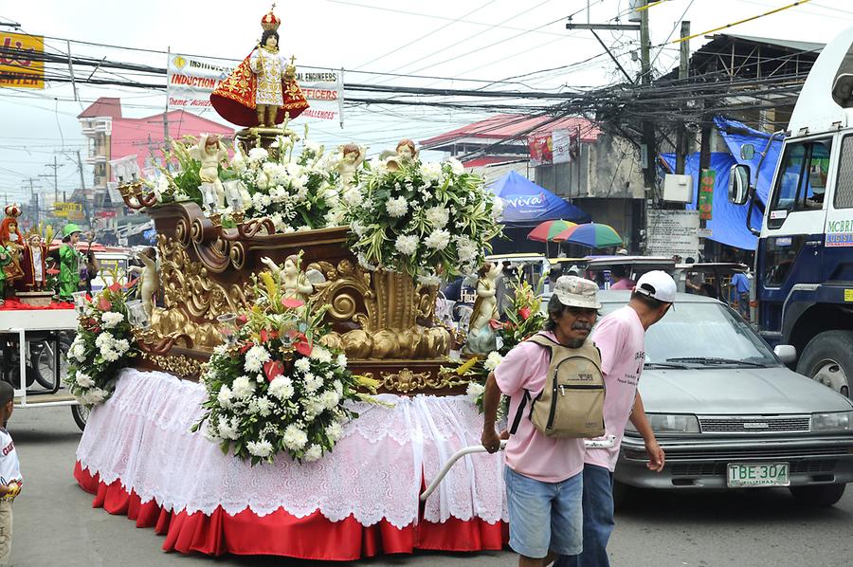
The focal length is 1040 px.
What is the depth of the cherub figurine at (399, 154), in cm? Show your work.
Opposite edges: (385, 165), (416, 145)
True span ≈ 23.7 cm
Span in the image = √((416 - 385)² + (165 - 145)²) = 37 px
Depth = focal length × true span / span in the image = 1040 × 23.7 / 37 = 666.2 cm
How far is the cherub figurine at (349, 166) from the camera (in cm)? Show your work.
Opposite edges: (354, 143), (344, 189)
True span ≈ 36.3 cm
Span in the image = √((354 - 344)² + (189 - 143)²) = 47 px
Depth = focal length × true span / span in the image = 1040 × 36.3 / 47 = 803.2 cm
